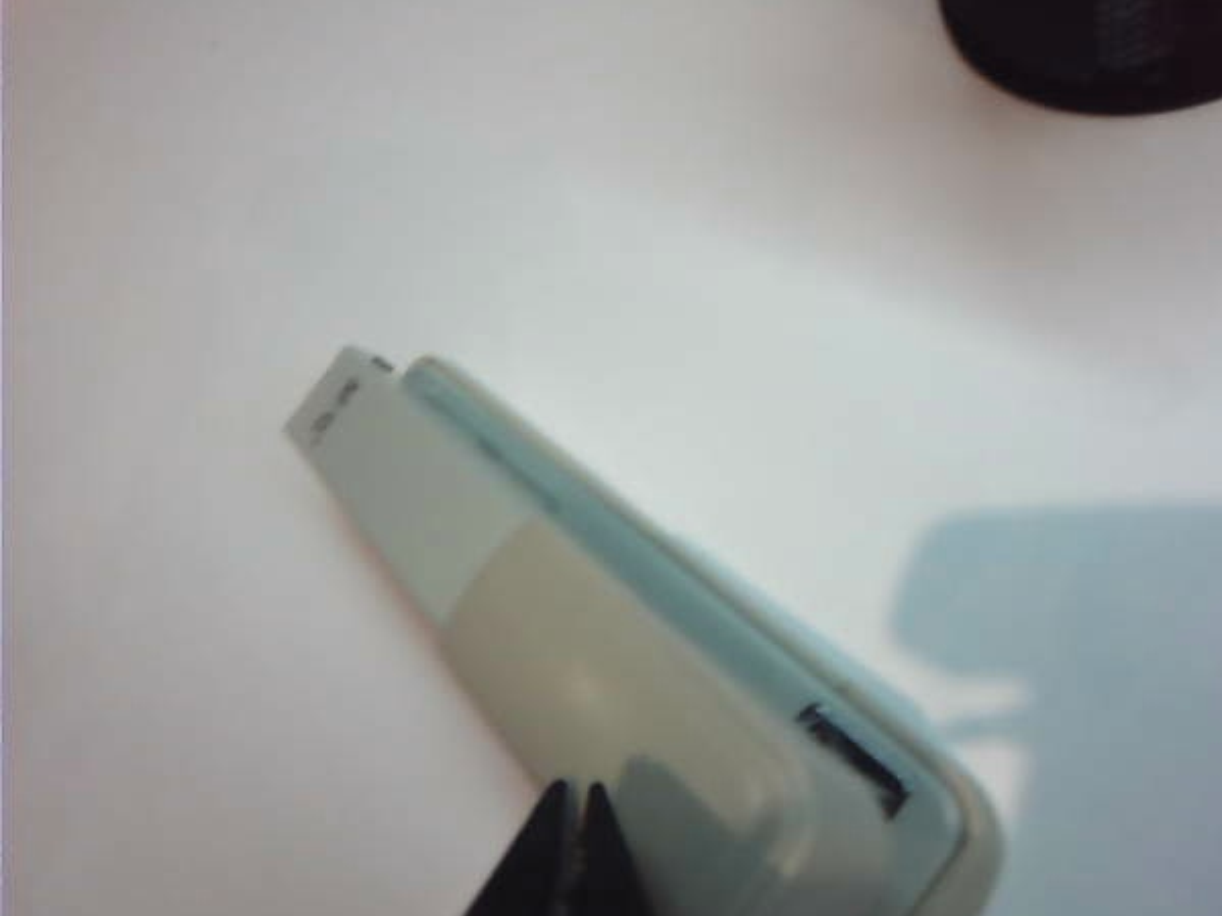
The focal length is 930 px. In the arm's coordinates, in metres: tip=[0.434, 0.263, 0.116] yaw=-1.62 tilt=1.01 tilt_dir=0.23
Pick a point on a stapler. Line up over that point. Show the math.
Stapler: at (615, 655)
Where the gripper would land: (649, 812)
Error right in the image ≈ -0.006 m
Error up in the image ≈ 0.019 m
Image right, in the arm's axes = (cos(yaw), sin(yaw)) = (cos(-1.62), sin(-1.62)) = (-0.049, -0.999)
Image up, in the arm's axes = (-sin(yaw), cos(yaw)) = (0.999, -0.049)
Move = error right × image right + error up × image up = -0.006 × (-0.049, -0.999) + 0.019 × (0.999, -0.049) = (0.019, 0.005) m
Goal = tip + move = (0.434, 0.263) + (0.019, 0.005) = (0.453, 0.268) m
Distance to move = √(0.019² + 0.005²) = 0.01965 m
Lined up already (within 0.02 m)? 0.01965 < 0.02, so yes
